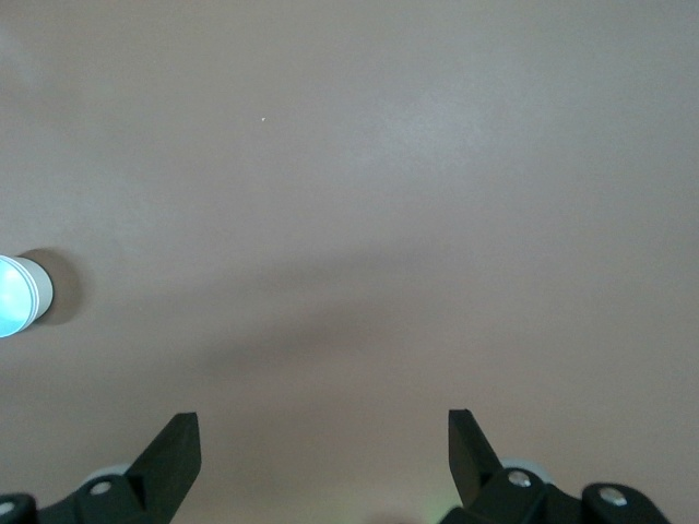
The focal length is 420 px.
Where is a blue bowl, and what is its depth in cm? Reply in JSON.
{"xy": [13, 297], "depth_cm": 58.3}
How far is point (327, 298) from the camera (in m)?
0.635
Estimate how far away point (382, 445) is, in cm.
67.0
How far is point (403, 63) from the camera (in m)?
0.572
